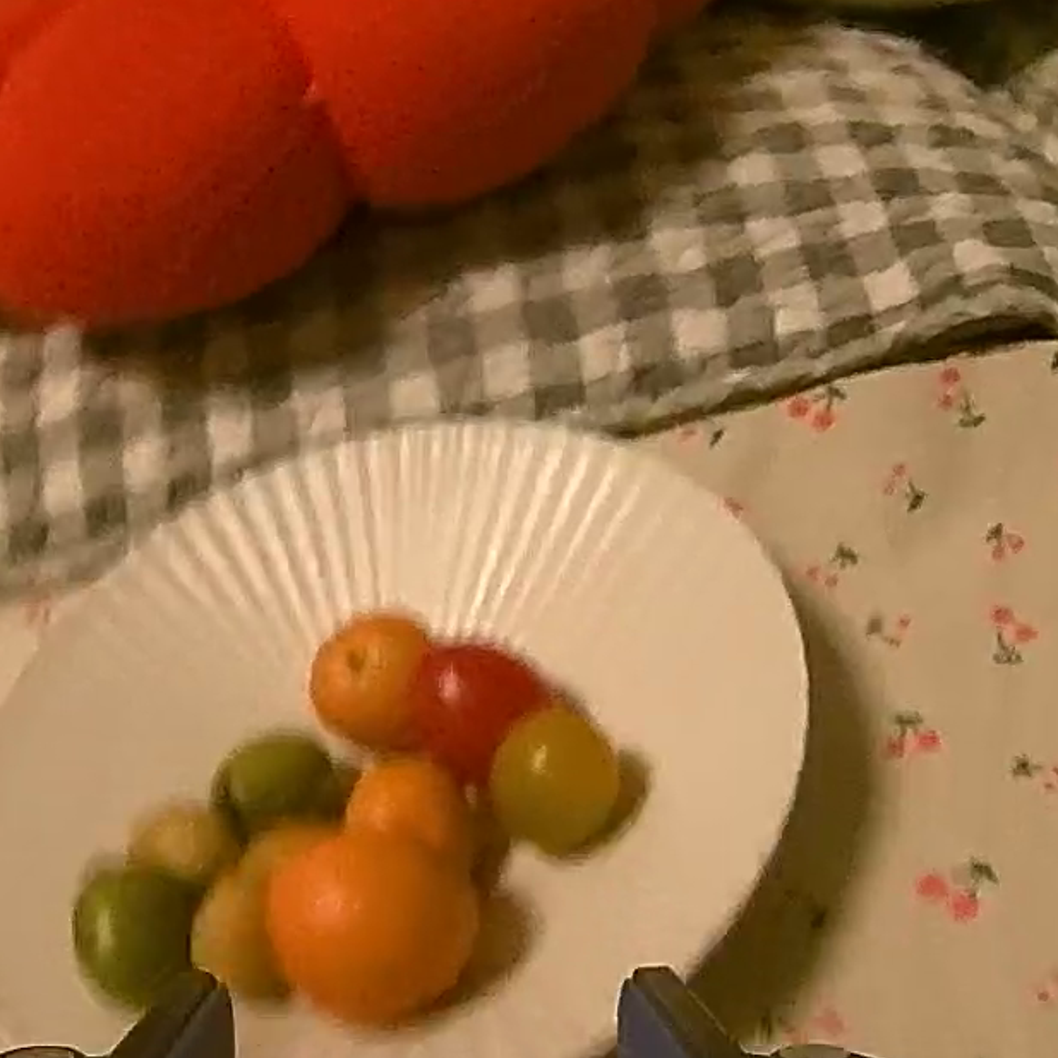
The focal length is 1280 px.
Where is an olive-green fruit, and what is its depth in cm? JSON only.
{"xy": [556, 775], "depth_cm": 26.8}
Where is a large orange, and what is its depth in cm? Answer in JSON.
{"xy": [371, 925], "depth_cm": 24.1}
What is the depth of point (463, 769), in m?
0.289
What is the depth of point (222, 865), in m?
0.289
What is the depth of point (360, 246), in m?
0.417
